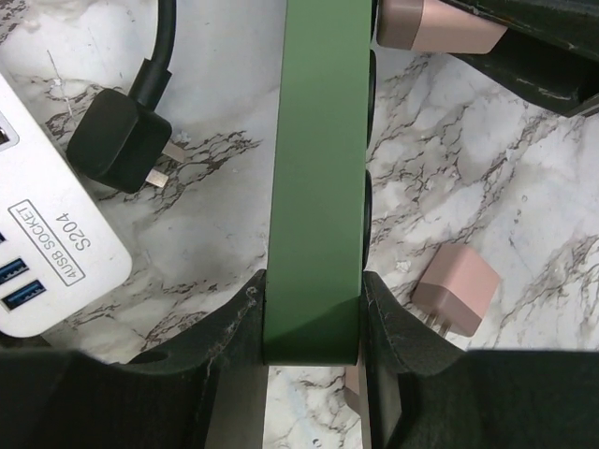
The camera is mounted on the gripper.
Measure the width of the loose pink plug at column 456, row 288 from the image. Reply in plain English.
Best guess: 0.045 m.
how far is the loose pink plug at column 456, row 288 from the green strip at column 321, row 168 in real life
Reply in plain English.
About 0.147 m, straight-line.
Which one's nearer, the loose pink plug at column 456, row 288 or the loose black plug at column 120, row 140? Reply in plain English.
That would be the loose black plug.
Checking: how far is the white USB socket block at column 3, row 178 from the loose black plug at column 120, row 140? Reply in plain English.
Somewhere around 0.039 m.
